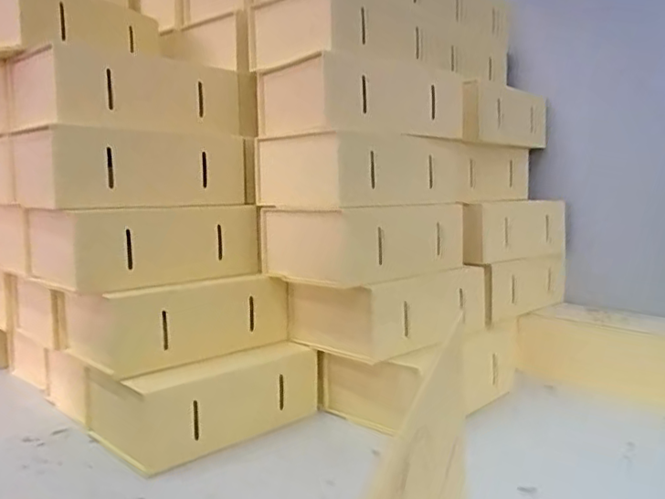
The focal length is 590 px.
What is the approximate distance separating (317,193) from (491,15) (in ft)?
1.179

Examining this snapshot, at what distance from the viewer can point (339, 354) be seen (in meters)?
0.492

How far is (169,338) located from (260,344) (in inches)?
3.36

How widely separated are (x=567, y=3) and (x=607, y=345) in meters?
0.330

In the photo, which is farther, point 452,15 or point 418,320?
point 452,15

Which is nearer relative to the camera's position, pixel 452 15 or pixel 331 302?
pixel 331 302

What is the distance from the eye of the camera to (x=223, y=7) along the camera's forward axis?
602 millimetres

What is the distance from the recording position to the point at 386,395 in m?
0.485

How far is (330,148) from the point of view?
458 mm

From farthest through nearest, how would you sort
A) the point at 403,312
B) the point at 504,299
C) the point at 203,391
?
the point at 504,299 > the point at 403,312 > the point at 203,391

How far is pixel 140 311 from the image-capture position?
441mm

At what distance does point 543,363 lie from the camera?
644 millimetres

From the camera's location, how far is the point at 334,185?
460 mm

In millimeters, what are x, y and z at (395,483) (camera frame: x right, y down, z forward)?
(44, 163, 408)

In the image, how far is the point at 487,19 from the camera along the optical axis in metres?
0.668

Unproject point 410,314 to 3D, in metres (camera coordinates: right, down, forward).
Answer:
(0.064, 0.053, 0.480)

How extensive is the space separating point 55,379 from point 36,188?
0.654ft

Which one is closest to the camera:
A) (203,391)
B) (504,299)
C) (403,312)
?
(203,391)

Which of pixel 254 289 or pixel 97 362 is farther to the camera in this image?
pixel 254 289

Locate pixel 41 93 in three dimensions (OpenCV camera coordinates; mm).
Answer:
(-215, -115, 443)

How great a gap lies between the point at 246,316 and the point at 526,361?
33.5 centimetres

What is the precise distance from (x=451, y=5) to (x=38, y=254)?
0.489 m

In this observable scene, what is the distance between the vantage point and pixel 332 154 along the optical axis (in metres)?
0.456
